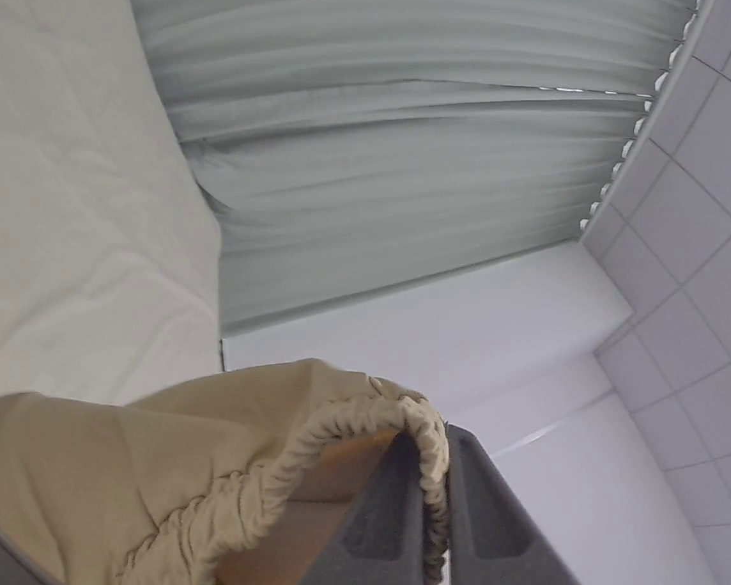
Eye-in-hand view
Compared with pixel <672, 479>, is pixel <453, 2> closer to the camera? Return a boolean. True
Depth estimate for pixel <640, 42>, please. Measure in m. 1.02m.
how far between pixel <611, 212> and pixel <453, 2>
Measure in m. The distance is about 1.97m.
is the camera less than 1m away from pixel <552, 528>
Return a boolean. False
What's the range from the camera to pixel <321, 347> (m)? About 2.09m.
Along the viewing direction, how far away is pixel <679, 431> (m)? Somewhere near 1.72m.
From where this photo was taken, how far away is pixel <611, 212> (m)? Looks like 2.00m.
